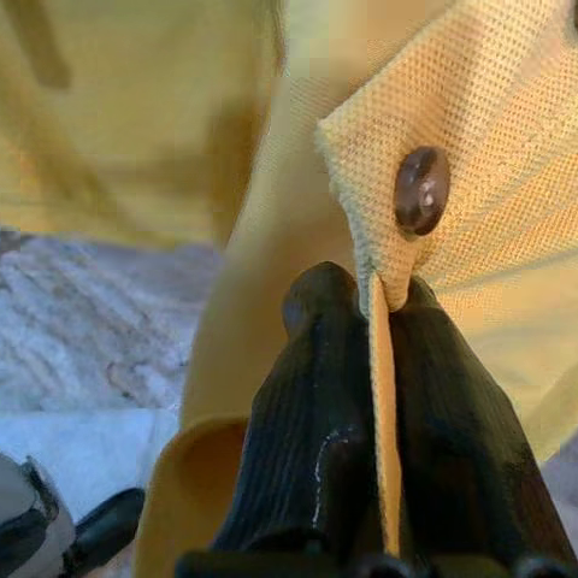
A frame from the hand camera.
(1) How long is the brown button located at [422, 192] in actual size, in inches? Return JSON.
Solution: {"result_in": 0.5}
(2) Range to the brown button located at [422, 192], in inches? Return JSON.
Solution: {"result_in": 2.5}
